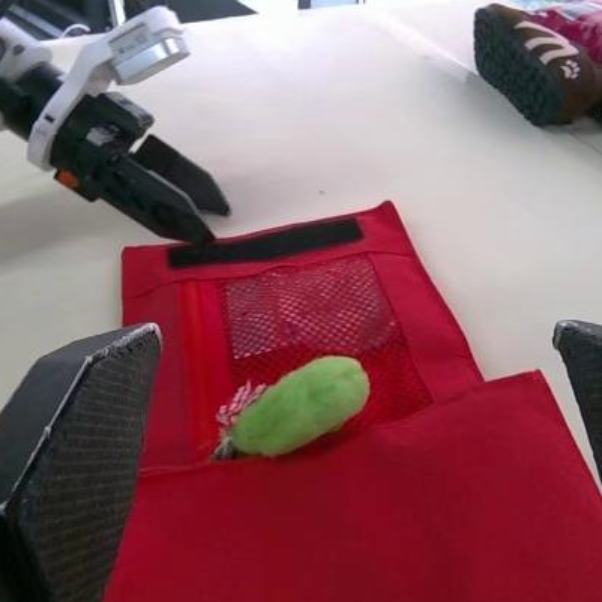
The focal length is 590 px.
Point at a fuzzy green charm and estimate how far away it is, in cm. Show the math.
Pixel: (317, 397)
Edge pixels: (233, 445), (365, 372)
Apparent size = sqrt((365 - 233)^2 + (445 - 372)^2) = 151 px
Physical size: about 6.2 cm
Distance from the camera = focal length * physical size / apparent size = 590 * 6.2 / 151 = 24.2 cm
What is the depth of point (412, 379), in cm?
29.0
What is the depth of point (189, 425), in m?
0.271
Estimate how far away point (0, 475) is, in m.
0.058
